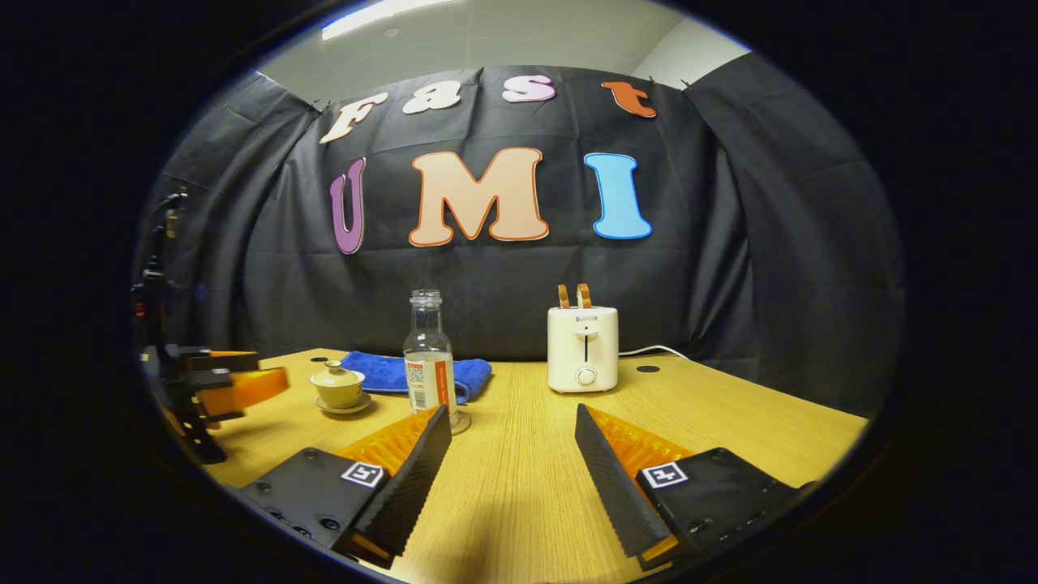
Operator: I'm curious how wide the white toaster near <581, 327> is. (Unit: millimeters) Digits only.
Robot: 117
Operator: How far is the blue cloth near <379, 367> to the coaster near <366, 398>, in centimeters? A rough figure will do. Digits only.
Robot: 15
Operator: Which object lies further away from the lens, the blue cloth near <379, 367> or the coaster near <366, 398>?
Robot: blue cloth
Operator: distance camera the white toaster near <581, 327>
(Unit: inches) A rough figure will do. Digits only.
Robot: 16
